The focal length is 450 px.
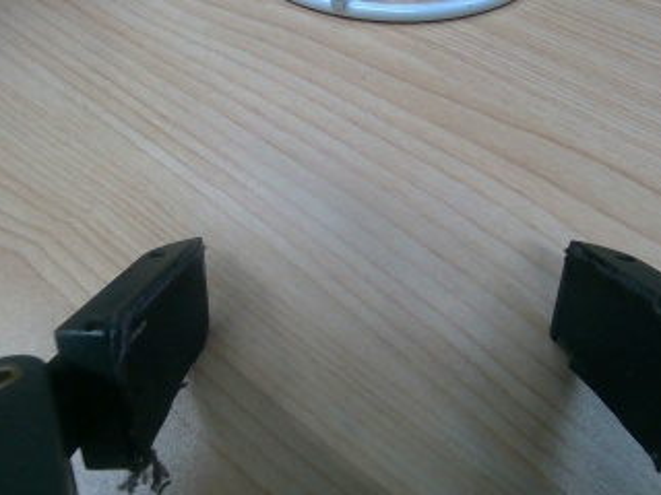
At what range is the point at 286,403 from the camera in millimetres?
100

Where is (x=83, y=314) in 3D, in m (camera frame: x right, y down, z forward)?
(-0.035, 0.010, 0.065)

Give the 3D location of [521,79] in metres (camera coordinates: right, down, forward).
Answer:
(0.062, -0.055, 0.145)

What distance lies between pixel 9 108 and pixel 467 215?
145 millimetres

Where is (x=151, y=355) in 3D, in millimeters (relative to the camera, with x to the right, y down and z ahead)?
(-28, 17, 70)

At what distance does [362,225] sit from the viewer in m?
0.12

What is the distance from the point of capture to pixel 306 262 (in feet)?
0.38

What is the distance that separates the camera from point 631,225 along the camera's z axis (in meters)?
0.12

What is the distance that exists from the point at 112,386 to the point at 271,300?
0.05 m

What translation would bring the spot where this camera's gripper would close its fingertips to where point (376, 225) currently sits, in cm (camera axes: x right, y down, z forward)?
(0.2, -1.2, 0.8)

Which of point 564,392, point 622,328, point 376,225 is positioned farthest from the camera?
point 376,225

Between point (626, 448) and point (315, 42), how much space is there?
145 mm

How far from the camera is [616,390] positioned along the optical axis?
2.89 inches

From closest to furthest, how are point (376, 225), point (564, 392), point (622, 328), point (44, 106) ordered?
point (622, 328), point (564, 392), point (376, 225), point (44, 106)

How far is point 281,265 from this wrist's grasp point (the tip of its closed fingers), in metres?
0.02

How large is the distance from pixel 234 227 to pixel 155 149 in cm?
3.7

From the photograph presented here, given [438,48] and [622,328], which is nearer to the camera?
[622,328]

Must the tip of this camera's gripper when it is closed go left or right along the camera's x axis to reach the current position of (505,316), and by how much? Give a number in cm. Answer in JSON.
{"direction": "right", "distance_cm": 3.2}

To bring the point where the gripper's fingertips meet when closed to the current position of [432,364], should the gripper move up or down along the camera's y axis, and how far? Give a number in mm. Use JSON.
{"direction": "down", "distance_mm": 20}

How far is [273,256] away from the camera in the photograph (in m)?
0.12

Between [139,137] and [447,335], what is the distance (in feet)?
0.34

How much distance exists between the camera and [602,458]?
93mm

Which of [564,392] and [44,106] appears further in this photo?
[44,106]

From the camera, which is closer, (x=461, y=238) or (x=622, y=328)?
(x=622, y=328)

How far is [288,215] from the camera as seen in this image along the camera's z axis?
0.12 meters

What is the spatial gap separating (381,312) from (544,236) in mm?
49

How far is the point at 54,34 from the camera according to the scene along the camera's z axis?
0.516 feet
